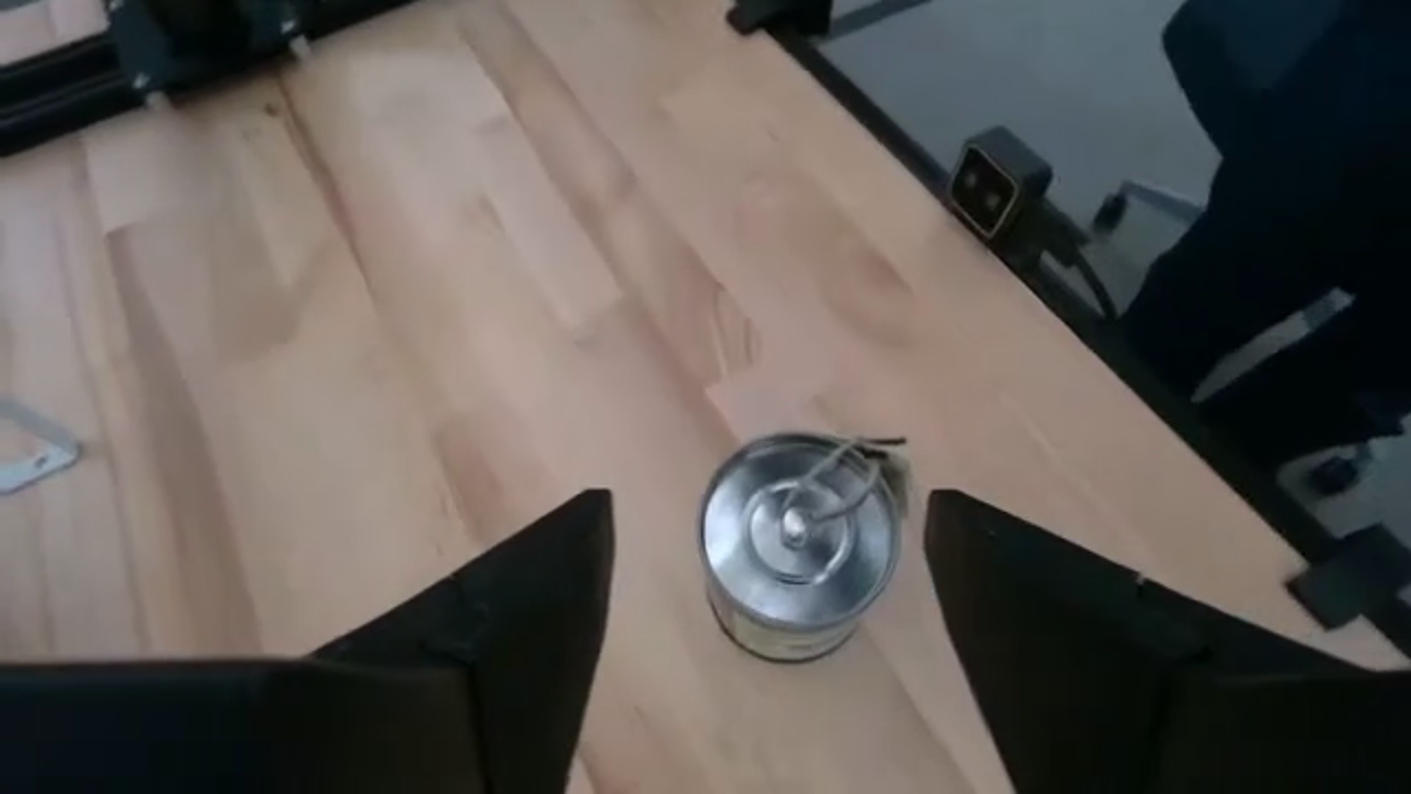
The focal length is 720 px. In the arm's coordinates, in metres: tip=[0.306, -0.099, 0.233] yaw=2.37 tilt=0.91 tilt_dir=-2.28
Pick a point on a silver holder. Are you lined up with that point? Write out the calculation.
Silver holder: at (805, 543)
Spot straight below the gripper: (782, 738)
Error right in the image ~ 0.011 m
Error up in the image ~ 0.054 m
Image right, in the arm's axes = (cos(yaw), sin(yaw)) = (cos(2.37), sin(2.37)) = (-0.717, 0.697)
Image up, in the arm's axes = (-sin(yaw), cos(yaw)) = (-0.697, -0.717)
Move = error right * image right + error up * image up = 0.011 * (-0.717, 0.697) + 0.054 * (-0.697, -0.717) = (-0.046, -0.031) m
Goal = tip + move = (0.306, -0.099) + (-0.046, -0.031) = (0.260, -0.130) m
Distance to move = sqrt((-0.046)**2 + (-0.031)**2) = 0.055 m
Lined up (within 0.02 m)? 0.055 >= 0.02, so no
